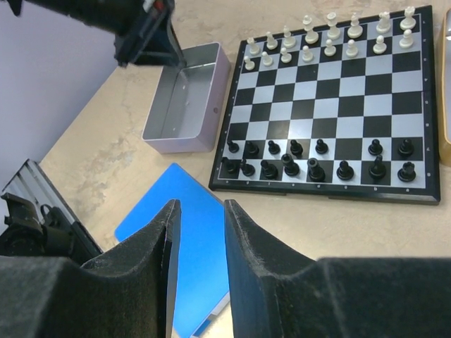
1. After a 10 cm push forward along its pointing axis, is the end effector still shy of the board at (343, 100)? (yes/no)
Yes.
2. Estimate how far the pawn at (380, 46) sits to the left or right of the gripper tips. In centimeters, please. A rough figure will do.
My estimate is 24 cm right.
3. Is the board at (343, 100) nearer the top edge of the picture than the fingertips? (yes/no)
Yes.
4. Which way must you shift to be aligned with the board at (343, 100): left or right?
I'm going with right.
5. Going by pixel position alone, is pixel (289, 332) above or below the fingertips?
Pixel (289, 332) appears below the fingertips in the image.
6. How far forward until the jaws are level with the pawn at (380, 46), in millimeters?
Something like 314 mm.
